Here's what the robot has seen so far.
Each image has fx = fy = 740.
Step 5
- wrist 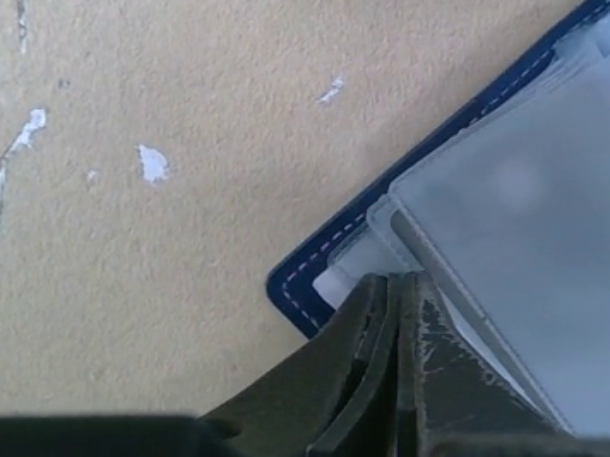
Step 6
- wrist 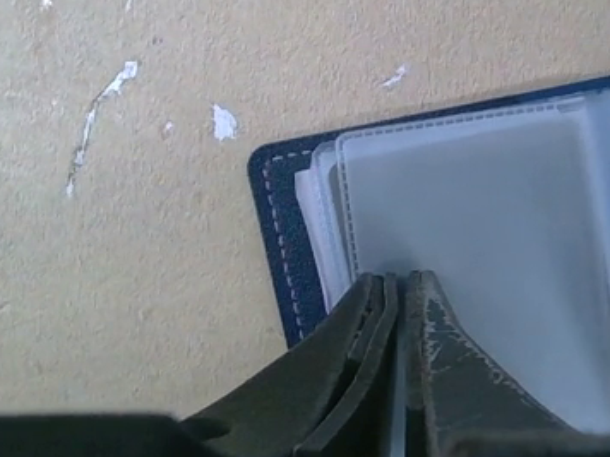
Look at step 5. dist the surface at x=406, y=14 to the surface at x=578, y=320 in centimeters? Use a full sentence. Between the surface at x=406, y=14 and the surface at x=578, y=320, the distance is 7.3 cm.
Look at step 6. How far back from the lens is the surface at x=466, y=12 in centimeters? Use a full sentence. The range from the camera to the surface at x=466, y=12 is 15.0 cm.
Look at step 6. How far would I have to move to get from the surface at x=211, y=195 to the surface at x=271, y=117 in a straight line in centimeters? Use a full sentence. The direct distance between the surface at x=211, y=195 and the surface at x=271, y=117 works out to 2.1 cm.
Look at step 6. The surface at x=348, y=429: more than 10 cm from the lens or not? no
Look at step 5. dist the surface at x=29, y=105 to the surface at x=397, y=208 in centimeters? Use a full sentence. The surface at x=29, y=105 and the surface at x=397, y=208 are 7.0 cm apart.
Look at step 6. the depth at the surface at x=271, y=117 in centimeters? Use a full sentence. The range from the camera to the surface at x=271, y=117 is 15.6 cm.
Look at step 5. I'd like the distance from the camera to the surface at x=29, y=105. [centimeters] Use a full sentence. In camera coordinates, the surface at x=29, y=105 has a depth of 14.1 cm.
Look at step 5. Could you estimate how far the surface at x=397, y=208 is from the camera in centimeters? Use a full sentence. Seen from the camera, the surface at x=397, y=208 lies at a depth of 14.6 cm.
